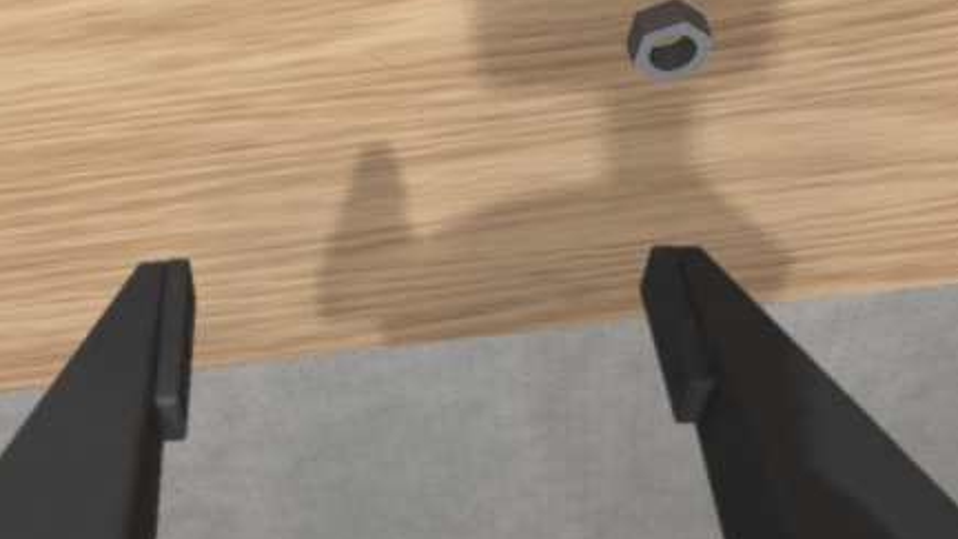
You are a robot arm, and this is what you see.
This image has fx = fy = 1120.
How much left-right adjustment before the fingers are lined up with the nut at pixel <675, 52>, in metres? 0.072 metres right
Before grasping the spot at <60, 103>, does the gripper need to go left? Yep
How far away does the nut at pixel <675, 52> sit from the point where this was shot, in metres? ~0.260 metres
